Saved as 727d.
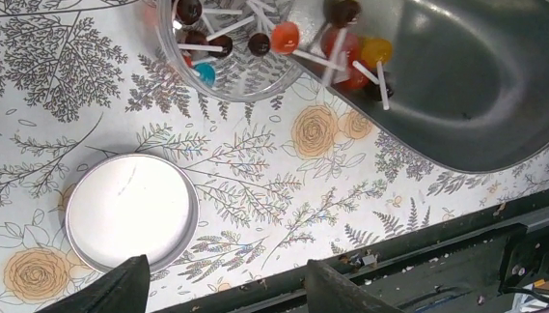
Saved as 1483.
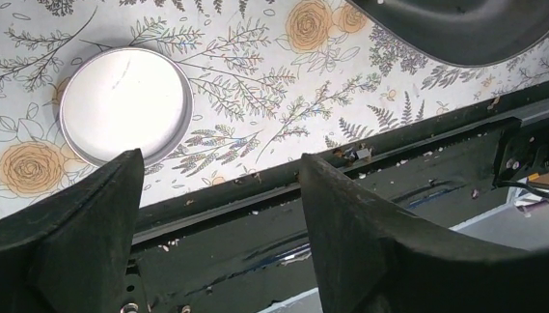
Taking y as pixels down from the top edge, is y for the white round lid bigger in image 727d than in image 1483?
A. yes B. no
A.
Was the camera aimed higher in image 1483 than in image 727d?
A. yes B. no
B.
